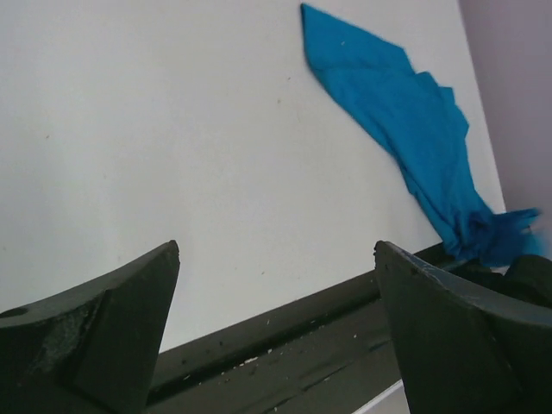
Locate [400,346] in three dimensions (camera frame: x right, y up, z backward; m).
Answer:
(0.044, -0.049, -0.120)

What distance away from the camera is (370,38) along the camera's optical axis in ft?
1.76

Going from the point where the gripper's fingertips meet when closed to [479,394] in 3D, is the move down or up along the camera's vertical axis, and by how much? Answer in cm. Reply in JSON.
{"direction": "down", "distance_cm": 2.3}

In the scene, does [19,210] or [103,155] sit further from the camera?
[103,155]

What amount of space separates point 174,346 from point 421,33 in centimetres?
65.6

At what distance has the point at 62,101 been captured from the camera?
0.986ft

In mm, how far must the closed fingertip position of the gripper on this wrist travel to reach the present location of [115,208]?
224

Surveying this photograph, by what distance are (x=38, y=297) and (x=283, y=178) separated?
272 mm

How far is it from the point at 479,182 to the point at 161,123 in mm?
612

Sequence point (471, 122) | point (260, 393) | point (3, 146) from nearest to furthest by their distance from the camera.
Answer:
point (3, 146) < point (260, 393) < point (471, 122)

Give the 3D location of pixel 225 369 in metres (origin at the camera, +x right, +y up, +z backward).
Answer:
(-0.056, -0.167, -0.351)

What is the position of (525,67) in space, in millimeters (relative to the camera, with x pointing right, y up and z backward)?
(514, 296, -695)

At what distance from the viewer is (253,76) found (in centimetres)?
41.1

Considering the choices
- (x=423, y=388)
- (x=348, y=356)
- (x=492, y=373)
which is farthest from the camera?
(x=348, y=356)

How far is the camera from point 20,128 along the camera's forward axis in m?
0.28

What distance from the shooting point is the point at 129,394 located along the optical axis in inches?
4.00

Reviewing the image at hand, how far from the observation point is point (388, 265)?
0.432 ft

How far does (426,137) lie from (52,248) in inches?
21.09

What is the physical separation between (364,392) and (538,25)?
76.3cm

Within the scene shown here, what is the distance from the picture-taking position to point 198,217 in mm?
355

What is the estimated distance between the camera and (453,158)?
0.57 m

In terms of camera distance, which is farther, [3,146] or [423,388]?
[3,146]

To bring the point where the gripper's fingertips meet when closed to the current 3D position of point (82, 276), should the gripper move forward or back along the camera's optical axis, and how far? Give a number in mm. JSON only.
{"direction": "forward", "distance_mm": 144}

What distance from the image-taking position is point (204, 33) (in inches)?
15.08

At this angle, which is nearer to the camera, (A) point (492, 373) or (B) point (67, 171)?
(A) point (492, 373)

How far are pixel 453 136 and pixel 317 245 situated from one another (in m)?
0.34

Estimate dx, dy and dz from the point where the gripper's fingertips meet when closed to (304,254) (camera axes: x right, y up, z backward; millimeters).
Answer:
(34, -38, -271)
